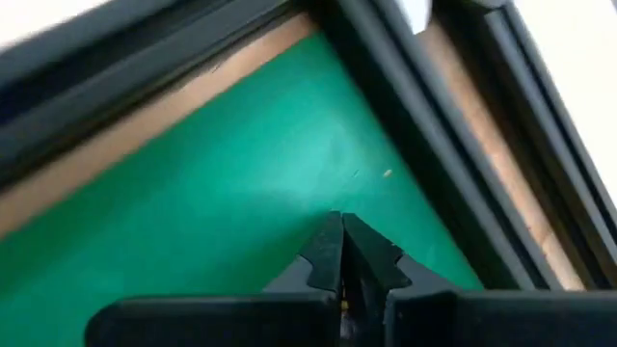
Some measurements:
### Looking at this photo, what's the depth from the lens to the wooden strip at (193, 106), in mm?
About 90 mm from the camera.

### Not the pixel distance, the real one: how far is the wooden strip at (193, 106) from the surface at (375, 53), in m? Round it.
It comes to 0.06 m.

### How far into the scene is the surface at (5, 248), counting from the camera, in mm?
The depth is 74 mm.

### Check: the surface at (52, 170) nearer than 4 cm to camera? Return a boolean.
false

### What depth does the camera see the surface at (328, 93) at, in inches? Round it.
4 in or so.

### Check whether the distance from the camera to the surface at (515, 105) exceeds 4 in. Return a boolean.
true

